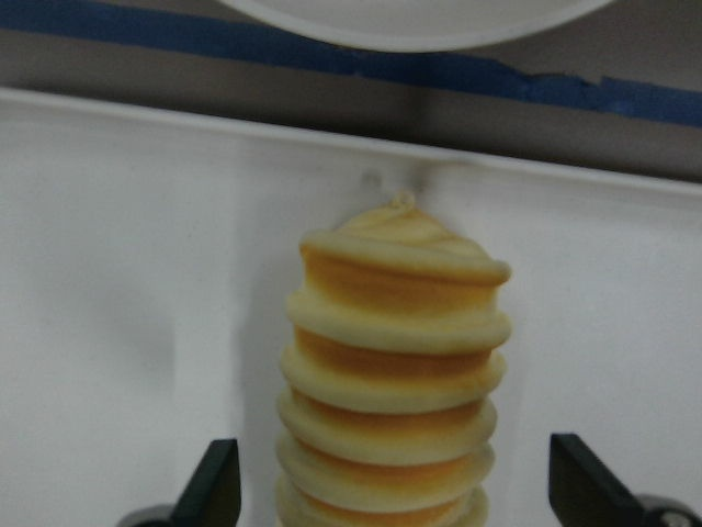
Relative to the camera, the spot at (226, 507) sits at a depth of 13.1 cm.
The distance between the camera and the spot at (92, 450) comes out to 18.0 cm.
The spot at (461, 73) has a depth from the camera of 14.6 cm.
